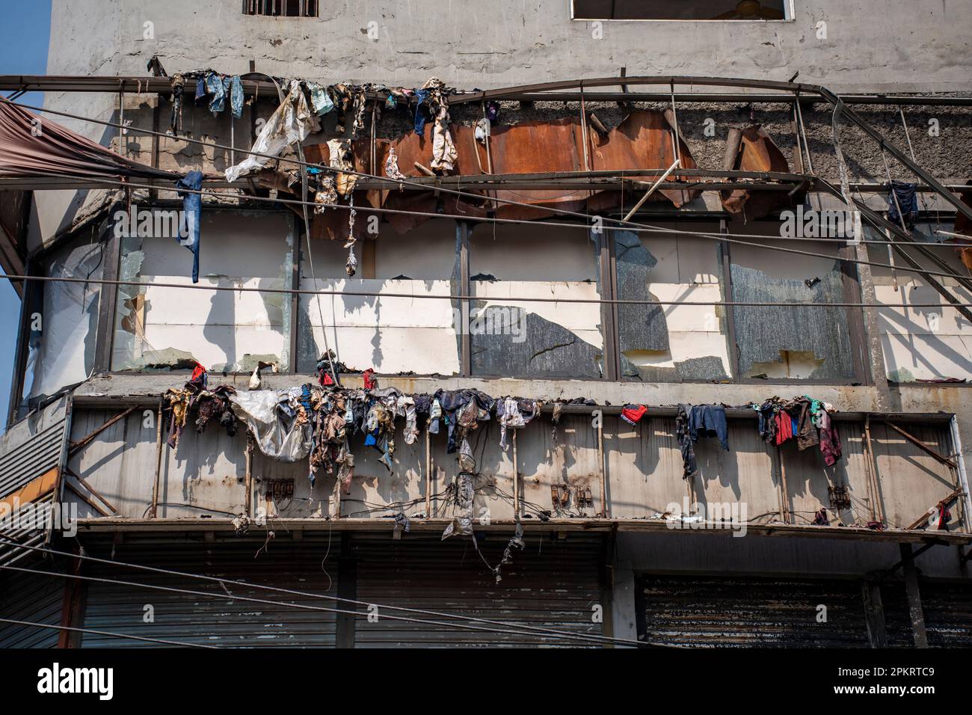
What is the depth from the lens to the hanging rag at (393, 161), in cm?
1418.0
